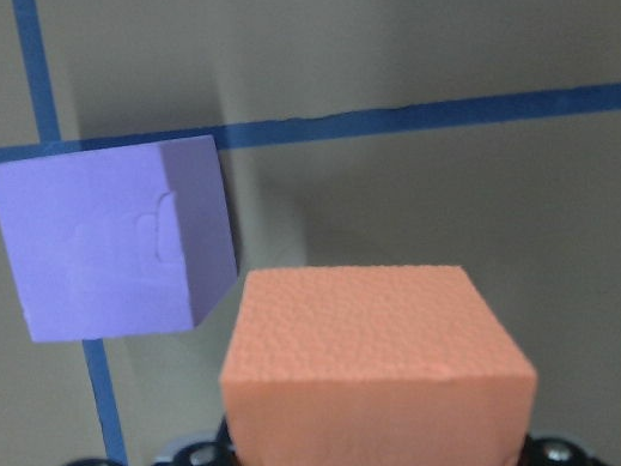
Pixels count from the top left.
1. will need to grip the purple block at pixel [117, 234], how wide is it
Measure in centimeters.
roughly 7.8 cm
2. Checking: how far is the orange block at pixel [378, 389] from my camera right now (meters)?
roughly 0.107 m
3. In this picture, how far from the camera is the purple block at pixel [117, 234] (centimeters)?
roughly 17.7 cm
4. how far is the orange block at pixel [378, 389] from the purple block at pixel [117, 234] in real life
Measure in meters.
roughly 0.108 m
